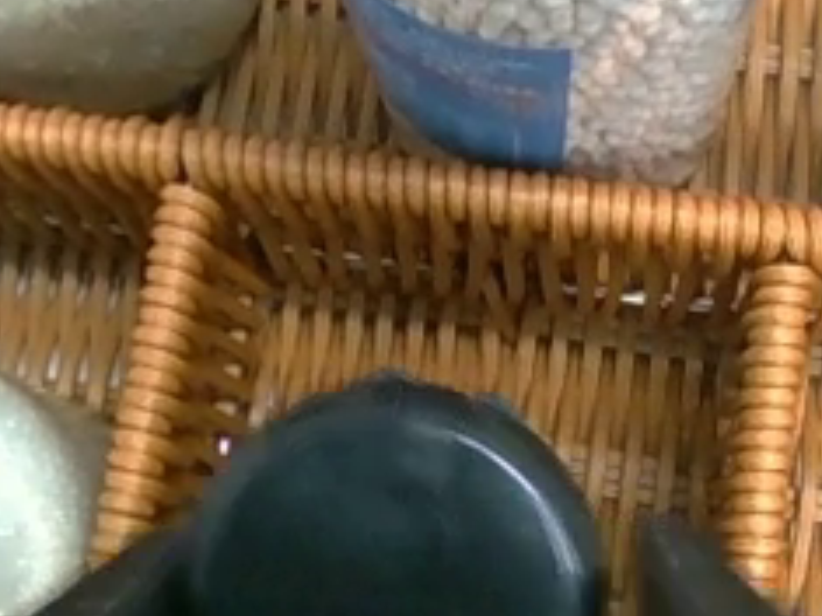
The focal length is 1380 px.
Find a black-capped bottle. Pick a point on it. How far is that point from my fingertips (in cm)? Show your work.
Where the fingertips would meet: at (414, 554), depth ~ 14.9 cm
Black-capped bottle: at (386, 589), depth ~ 12.6 cm
Ahead = object depth - fingertip depth = 12.6 - 14.9 = -2.3 cm
Right of the fingertips ~ -0.2 cm
Down from the fingertips ~ 0.0 cm
Total distance = sqrt(ahead**2 + right**2 + down**2) = sqrt((-2.3)**2 + (-0.2)**2 + 0.0**2) = 2.3 cm
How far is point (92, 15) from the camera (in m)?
0.209
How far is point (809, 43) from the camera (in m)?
0.238
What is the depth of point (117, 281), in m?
0.242
